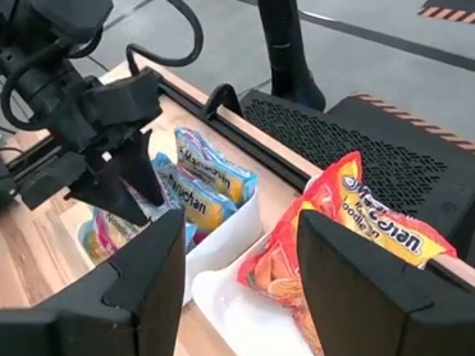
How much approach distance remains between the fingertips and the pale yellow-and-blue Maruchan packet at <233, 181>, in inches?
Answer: For the fingertips to be even with the pale yellow-and-blue Maruchan packet at <233, 181>, the arm must advance 13.4 inches.
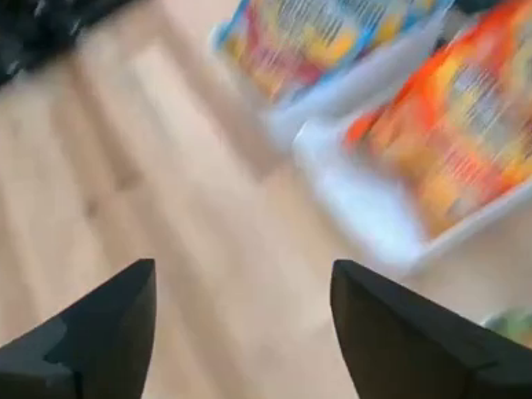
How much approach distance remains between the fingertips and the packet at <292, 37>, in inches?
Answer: For the fingertips to be even with the packet at <292, 37>, the arm must advance 12.8 inches.
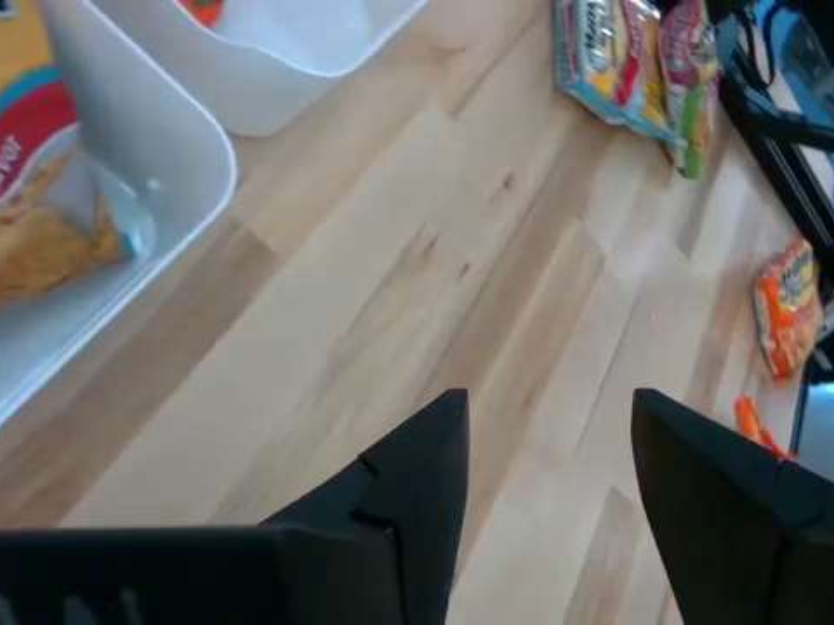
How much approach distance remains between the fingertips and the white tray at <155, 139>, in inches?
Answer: For the fingertips to be even with the white tray at <155, 139>, the arm must advance 4.2 inches.
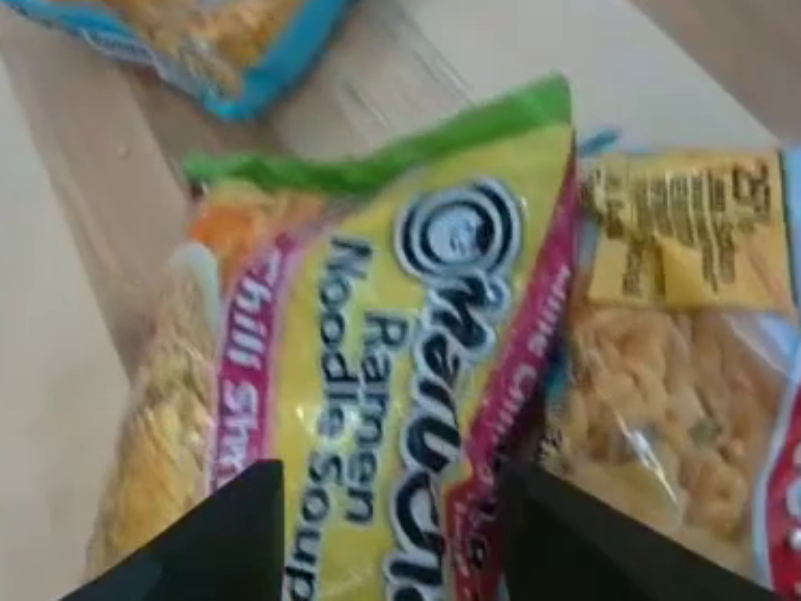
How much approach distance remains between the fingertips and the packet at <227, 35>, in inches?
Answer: For the fingertips to be even with the packet at <227, 35>, the arm must advance 4.9 inches.
